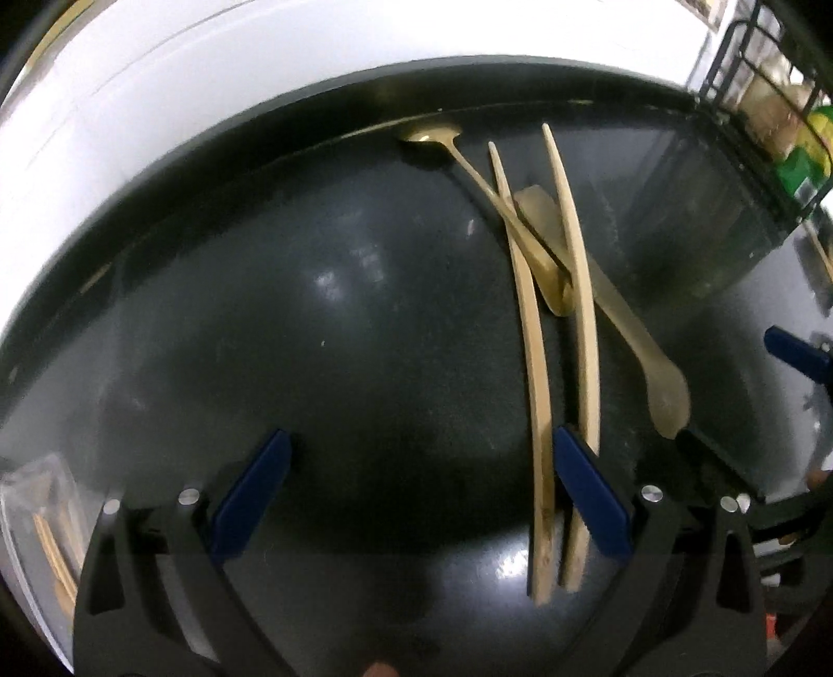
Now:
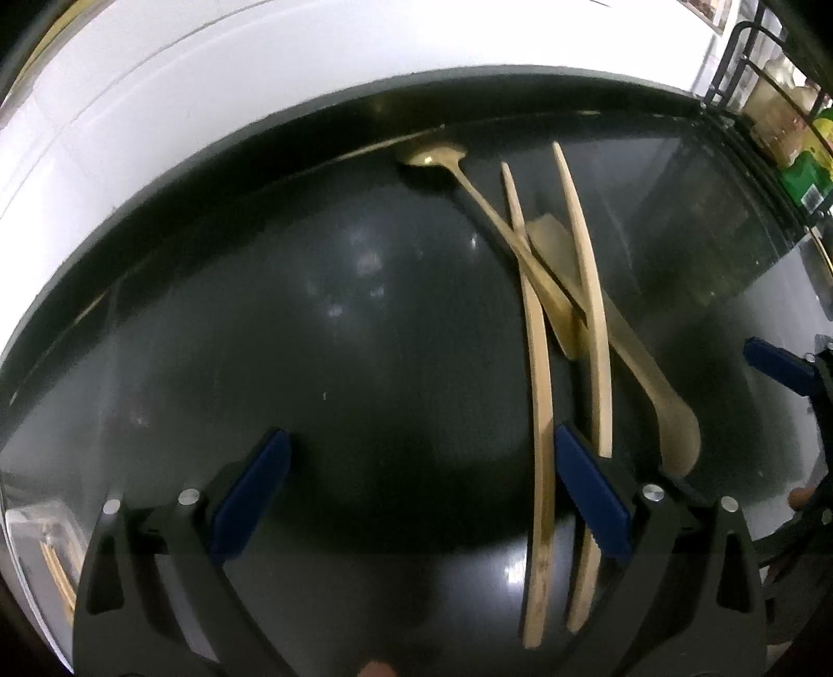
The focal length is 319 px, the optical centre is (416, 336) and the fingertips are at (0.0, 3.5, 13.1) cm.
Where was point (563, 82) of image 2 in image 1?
[558, 71]
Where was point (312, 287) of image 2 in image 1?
[314, 259]
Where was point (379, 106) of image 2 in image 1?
[380, 90]
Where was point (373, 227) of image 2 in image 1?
[373, 201]
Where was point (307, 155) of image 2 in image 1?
[311, 134]
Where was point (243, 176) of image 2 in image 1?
[250, 153]
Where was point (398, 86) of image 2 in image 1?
[398, 72]
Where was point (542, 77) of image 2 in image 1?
[537, 66]
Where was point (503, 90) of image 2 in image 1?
[499, 78]
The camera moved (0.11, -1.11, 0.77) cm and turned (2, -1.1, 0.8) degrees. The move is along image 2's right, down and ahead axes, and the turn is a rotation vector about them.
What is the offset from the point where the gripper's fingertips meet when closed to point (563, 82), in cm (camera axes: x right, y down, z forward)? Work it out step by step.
Match in image 1: (558, 71)
Lens distortion: too large to triangulate
Depth by eye ≈ 17.1 cm
Right of the camera ≈ 11.7 cm
Down from the camera ≈ -20.2 cm
From the fingertips = (right, down, depth) − fingertips = (11.7, -20.2, 17.1) − (0.0, 3.5, 13.1) = (11.7, -23.7, 4.0) cm
Between the fingers? no
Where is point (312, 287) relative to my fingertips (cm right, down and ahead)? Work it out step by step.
Match in image 1: (314, 259)
Lens distortion: too large to triangulate
Depth by eye ≈ 13.8 cm
Right of the camera ≈ -4.7 cm
Down from the camera ≈ -2.3 cm
From the fingertips = (right, down, depth) − fingertips = (-4.7, -2.3, 13.8) − (0.0, 3.5, 13.1) = (-4.7, -5.8, 0.7) cm
Between the fingers? no
